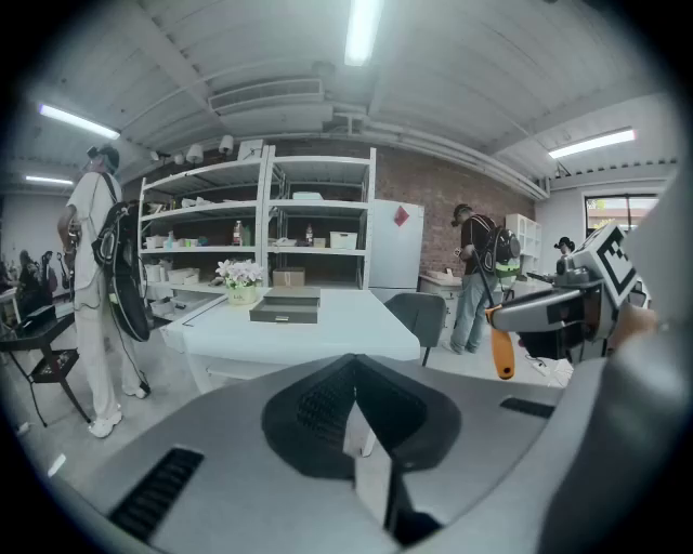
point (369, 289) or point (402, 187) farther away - point (402, 187)
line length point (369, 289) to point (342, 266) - 0.6 m
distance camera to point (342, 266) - 2.1 m
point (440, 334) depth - 1.0 m
